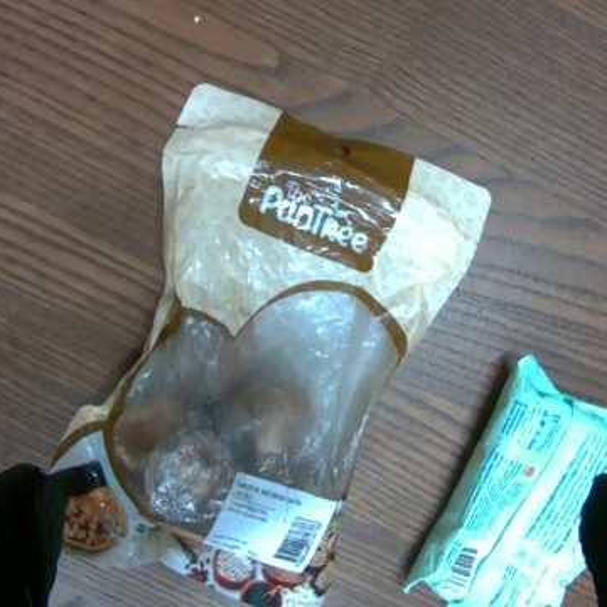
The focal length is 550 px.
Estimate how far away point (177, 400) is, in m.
0.231
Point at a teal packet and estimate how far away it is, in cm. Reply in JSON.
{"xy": [501, 558], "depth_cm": 26.3}
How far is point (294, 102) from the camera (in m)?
0.271
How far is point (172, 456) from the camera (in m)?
0.225
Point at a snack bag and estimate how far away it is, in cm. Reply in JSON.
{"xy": [324, 228], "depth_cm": 25.3}
